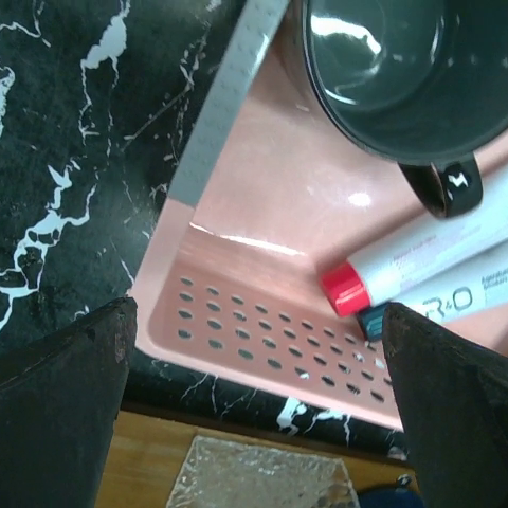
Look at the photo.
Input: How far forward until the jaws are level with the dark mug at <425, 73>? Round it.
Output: 13 centimeters forward.
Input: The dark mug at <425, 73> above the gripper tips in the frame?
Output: Yes.
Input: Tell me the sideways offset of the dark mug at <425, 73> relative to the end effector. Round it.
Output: That's 8 centimeters to the right.
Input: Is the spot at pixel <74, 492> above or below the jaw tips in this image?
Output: The spot at pixel <74, 492> appears below the jaw tips in the image.
